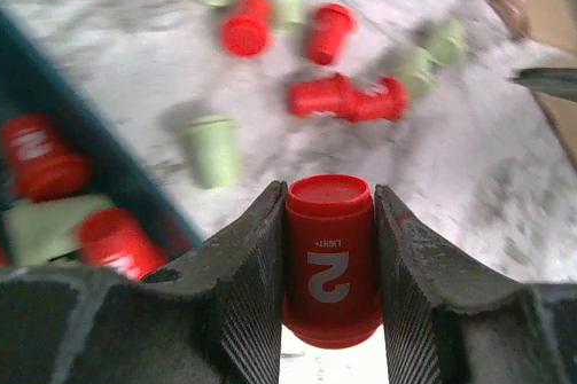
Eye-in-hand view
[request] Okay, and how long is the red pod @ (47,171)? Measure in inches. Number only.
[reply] 1.9
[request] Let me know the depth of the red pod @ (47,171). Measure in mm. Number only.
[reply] 224
